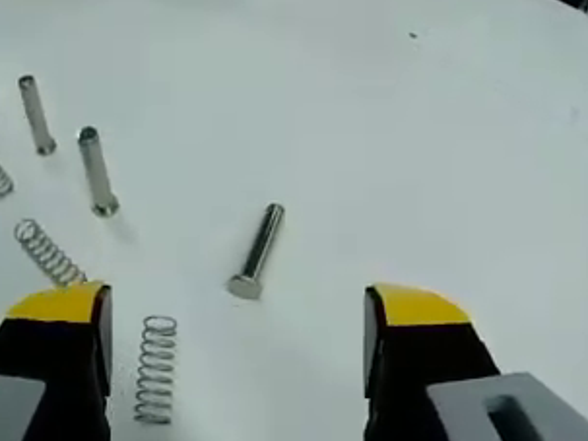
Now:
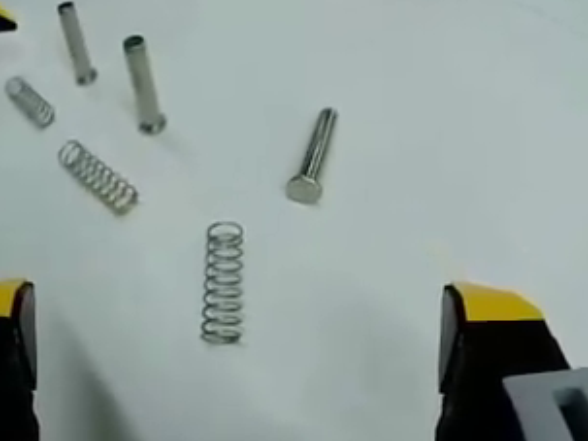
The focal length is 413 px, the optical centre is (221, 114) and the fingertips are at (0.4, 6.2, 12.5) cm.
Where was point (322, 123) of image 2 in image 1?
[268, 221]
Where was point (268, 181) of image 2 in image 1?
[210, 275]
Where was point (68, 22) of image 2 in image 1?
[29, 96]
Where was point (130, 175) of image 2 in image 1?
[81, 261]
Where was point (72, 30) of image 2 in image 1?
[33, 104]
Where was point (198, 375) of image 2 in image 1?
out of view
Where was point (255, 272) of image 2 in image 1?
[187, 363]
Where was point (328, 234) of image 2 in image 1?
[263, 330]
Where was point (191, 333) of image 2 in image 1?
[126, 413]
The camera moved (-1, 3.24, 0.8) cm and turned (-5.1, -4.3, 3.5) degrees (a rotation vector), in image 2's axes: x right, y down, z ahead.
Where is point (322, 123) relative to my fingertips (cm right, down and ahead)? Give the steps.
Same point in image 1: (268, 221)
Lens distortion: small
Corrected for the turn = (268, 221) rotated by (5.1, 4.3, -3.5) degrees = (304, 180)
Shift in y = 180 - 123 = 57 px
Pixels from centre = 180 - 114 = 66 px
Depth = (focal length × move down - pixels from centre × move ahead) / shift = (413 × 3.24 - 66 × 0.8) / 57 = (1338.12 - 52.8) / 57 = 1285.32 / 57 = 22.5 cm
Right of the camera = (x - centre x) × depth / focal length = (322 - 221) × 22.5 / 413 = 5.5 cm
Down from the camera = (y - centre y) × depth / focal length = (123 - 114) × 22.5 / 413 = 0.5 cm
From the fingertips = (right, down, depth) - fingertips = (5.5, 0.5, 22.5) - (0.4, 6.2, 12.5) = (5.1, -5.7, 10.0) cm
Is that point where the fingertips would close? no
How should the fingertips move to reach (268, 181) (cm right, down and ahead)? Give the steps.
Same point in image 1: (210, 275)
Lens distortion: too large to triangulate
Estimated depth ≈ 20.8 cm
Right of the camera = (x - centre x) × depth / focal length = (268 - 221) × 20.8 / 413 = 2.4 cm
Down from the camera = (y - centre y) × depth / focal length = (181 - 114) × 20.8 / 413 = 3.4 cm
From the fingertips = (right, down, depth) - fingertips = (2.4, 3.4, 20.8) - (0.4, 6.2, 12.5) = (2.0, -2.8, 8.3) cm
Is that point where the fingertips would close? no
